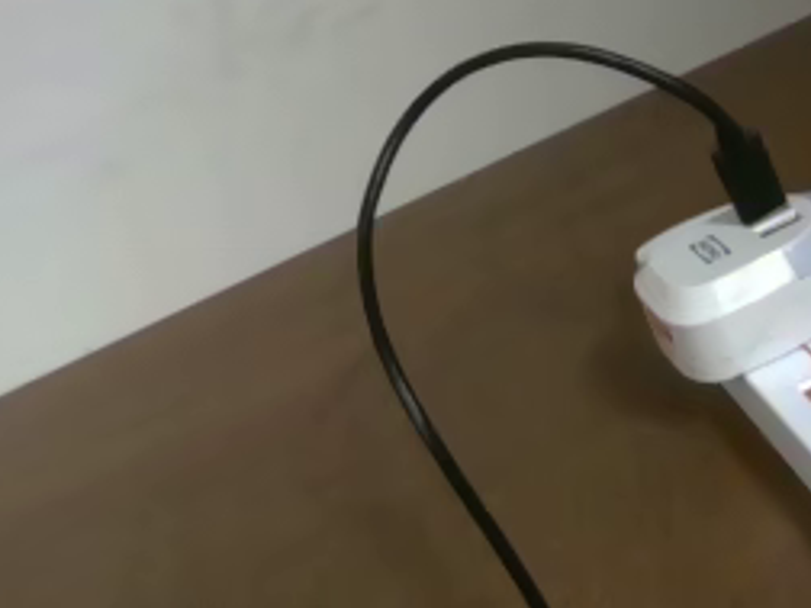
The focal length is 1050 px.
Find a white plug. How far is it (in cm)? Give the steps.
Pixel: (745, 284)
Opposite edges: (729, 207), (790, 348)
Size in the image = sqrt((790 - 729)**2 + (348 - 207)**2) = 154 px
Physical size ~ 5.1 cm
Depth = focal length * physical size / size in the image = 1050 * 5.1 / 154 = 34.8 cm
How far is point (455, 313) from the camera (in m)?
0.494
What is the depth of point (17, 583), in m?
0.472
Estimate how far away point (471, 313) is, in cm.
48.7
